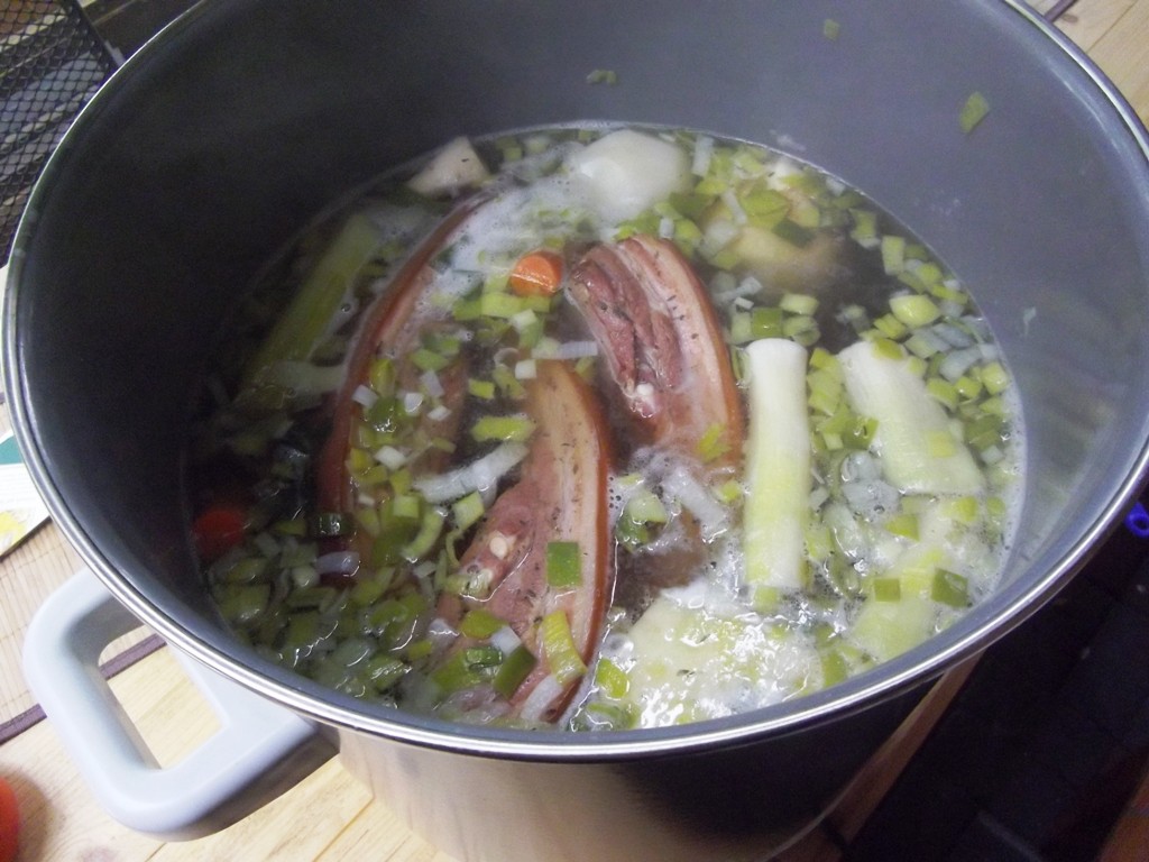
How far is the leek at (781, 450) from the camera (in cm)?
31.4
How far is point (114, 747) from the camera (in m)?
0.244
